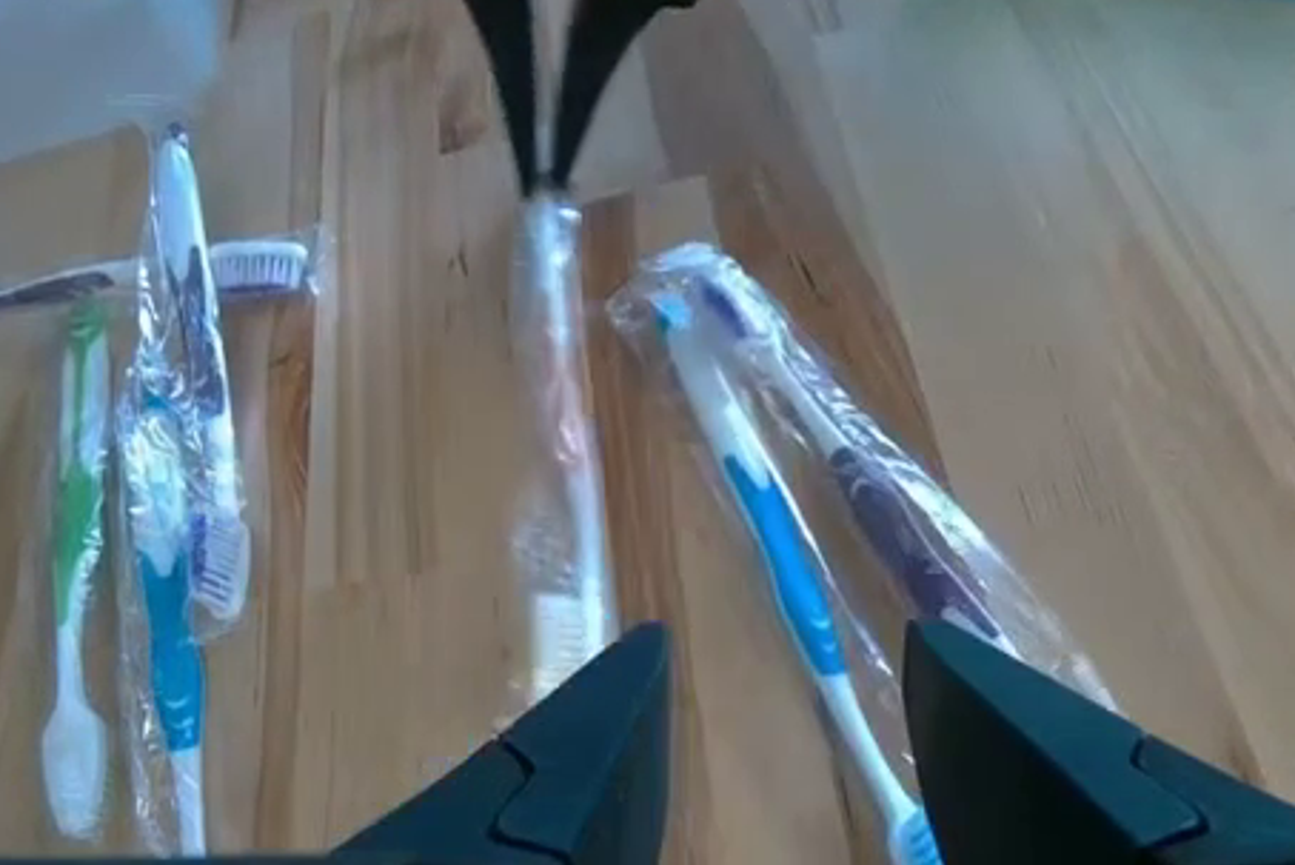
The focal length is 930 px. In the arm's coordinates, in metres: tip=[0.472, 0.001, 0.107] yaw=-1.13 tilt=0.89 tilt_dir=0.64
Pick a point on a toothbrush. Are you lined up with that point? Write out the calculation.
Toothbrush: at (72, 732)
Spot straight below the gripper: (878, 810)
Gap right in the picture ≈ -0.198 m
Gap up in the picture ≈ 0.021 m
Picture right, in the arm's axes = (cos(yaw), sin(yaw)) = (cos(-1.13), sin(-1.13)) = (0.427, -0.904)
Picture up, in the arm's axes = (-sin(yaw), cos(yaw)) = (0.904, 0.427)
Move = gap right × picture right + gap up × picture up = -0.198 × (0.427, -0.904) + 0.021 × (0.904, 0.427) = (-0.066, 0.188) m
Target = tip + move = (0.472, 0.001) + (-0.066, 0.188) = (0.406, 0.189) m
Distance to move = √((-0.066)² + 0.188²) = 0.199 m
Lined up (within 0.02 m)? 0.199 ≥ 0.02, so no
